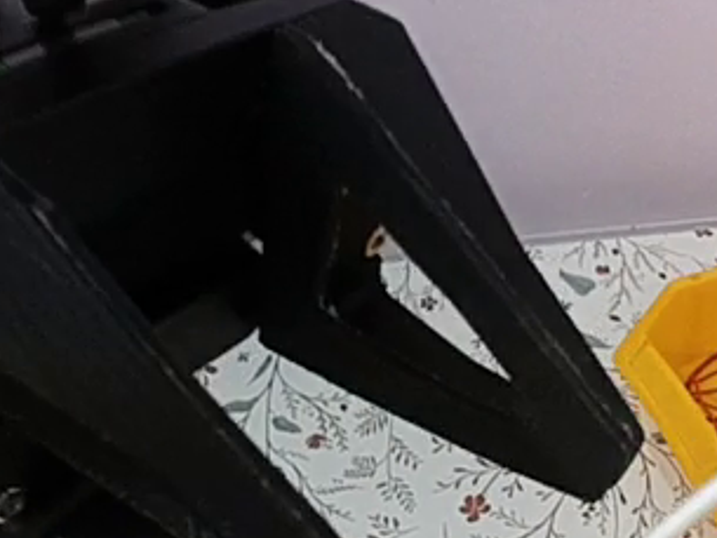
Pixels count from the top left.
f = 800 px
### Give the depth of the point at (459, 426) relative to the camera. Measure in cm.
12.8 centimeters.

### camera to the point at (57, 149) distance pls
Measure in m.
0.096 meters.

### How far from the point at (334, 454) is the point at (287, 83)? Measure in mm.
413 millimeters.

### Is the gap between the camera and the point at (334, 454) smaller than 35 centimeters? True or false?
False.

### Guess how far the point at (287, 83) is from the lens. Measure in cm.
12.1 centimeters.

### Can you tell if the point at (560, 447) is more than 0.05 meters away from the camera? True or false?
True.

